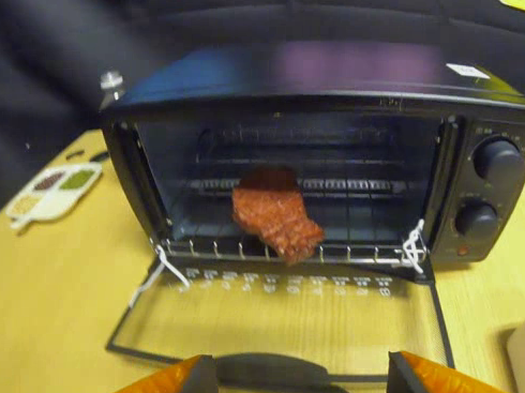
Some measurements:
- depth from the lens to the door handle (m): 0.242
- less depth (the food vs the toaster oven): food
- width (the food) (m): 0.052
